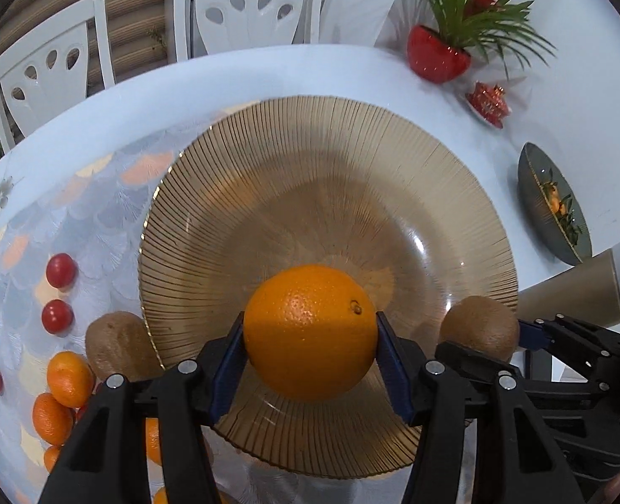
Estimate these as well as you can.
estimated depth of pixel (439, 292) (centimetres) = 21.7
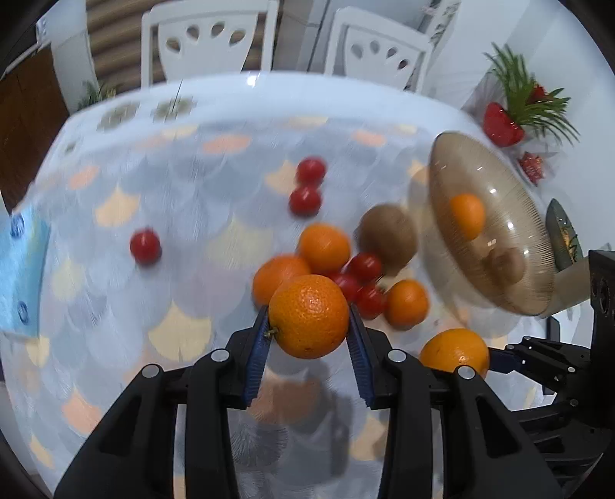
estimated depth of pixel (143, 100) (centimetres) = 28.1
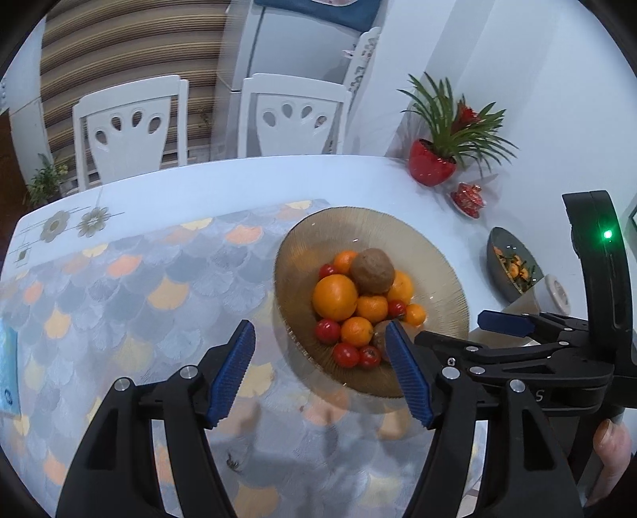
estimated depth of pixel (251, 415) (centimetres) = 21.9
